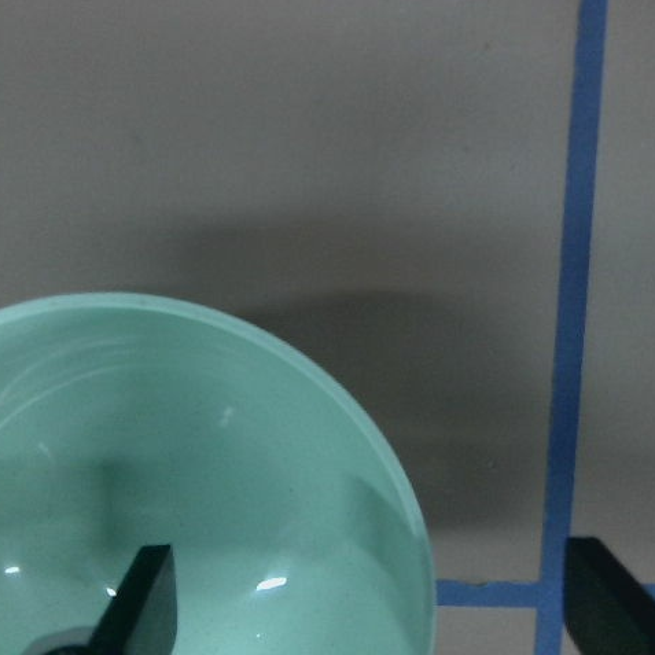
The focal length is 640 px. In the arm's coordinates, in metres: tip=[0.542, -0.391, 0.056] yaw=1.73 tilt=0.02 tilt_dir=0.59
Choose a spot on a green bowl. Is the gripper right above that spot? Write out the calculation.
Green bowl: pixel (69, 431)
Where the gripper would land: (357, 515)
Offset right in the picture ~ -0.086 m
Offset up in the picture ~ 0.023 m
Picture right, in the arm's axes = (cos(yaw), sin(yaw)) = (cos(1.73), sin(1.73)) = (-0.159, 0.987)
Picture up, in the arm's axes = (-sin(yaw), cos(yaw)) = (-0.987, -0.159)
Move = offset right * picture right + offset up * picture up = -0.086 * (-0.159, 0.987) + 0.023 * (-0.987, -0.159) = (-0.009, -0.089) m
New position = tip + move = (0.542, -0.391) + (-0.009, -0.089) = (0.533, -0.480) m
Length of the move = sqrt((-0.009)**2 + (-0.089)**2) = 0.089 m
Lined up (within 0.02 m)? 0.089 >= 0.02, so no
